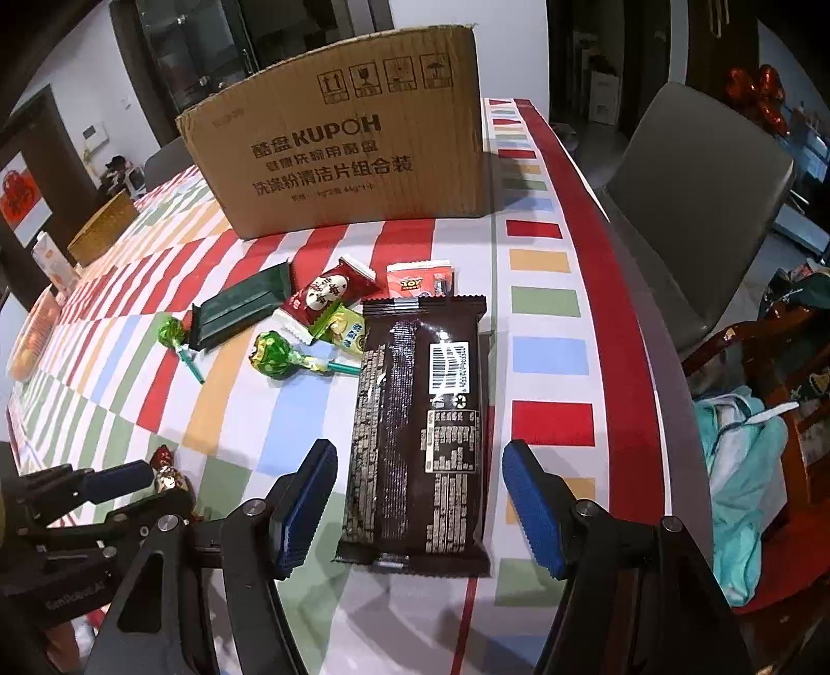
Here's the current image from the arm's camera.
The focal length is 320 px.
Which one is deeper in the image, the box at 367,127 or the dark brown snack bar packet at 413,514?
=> the box
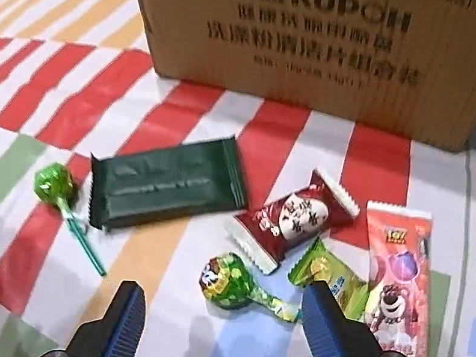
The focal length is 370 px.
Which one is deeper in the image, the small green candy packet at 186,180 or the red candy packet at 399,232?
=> the small green candy packet
